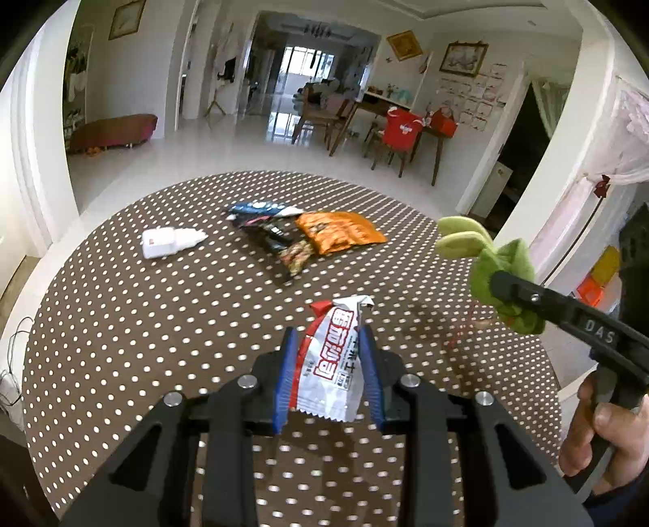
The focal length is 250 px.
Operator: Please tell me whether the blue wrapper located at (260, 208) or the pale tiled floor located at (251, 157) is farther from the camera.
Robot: The pale tiled floor, it's more distant.
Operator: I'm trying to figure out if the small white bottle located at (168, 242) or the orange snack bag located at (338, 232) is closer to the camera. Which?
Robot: The nearer one is the small white bottle.
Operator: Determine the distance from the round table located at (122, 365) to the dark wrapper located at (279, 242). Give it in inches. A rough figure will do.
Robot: Approximately 7 inches.
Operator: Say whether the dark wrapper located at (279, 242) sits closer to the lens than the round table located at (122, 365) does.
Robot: No.
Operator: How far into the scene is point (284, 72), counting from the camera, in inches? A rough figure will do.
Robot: The camera is 147 inches from point (284, 72).
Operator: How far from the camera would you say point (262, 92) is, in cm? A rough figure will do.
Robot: Its depth is about 388 centimetres.
